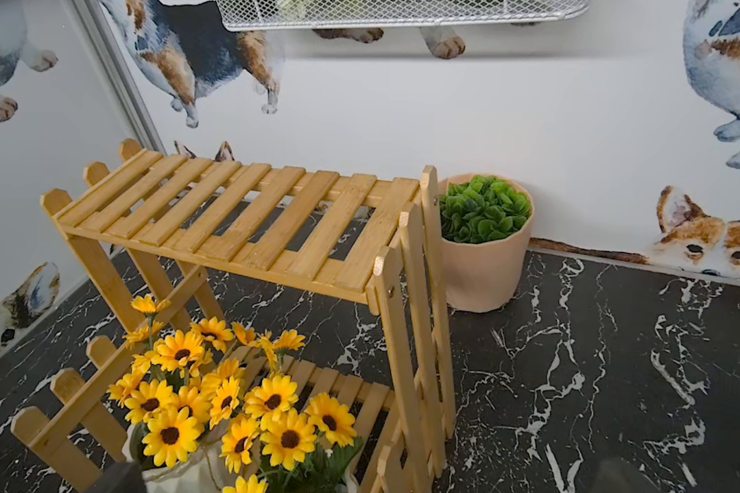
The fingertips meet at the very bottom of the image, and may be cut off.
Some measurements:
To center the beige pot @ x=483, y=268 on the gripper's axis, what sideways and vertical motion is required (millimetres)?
124 to the right and 189 down
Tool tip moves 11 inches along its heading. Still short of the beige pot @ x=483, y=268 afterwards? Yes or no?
yes
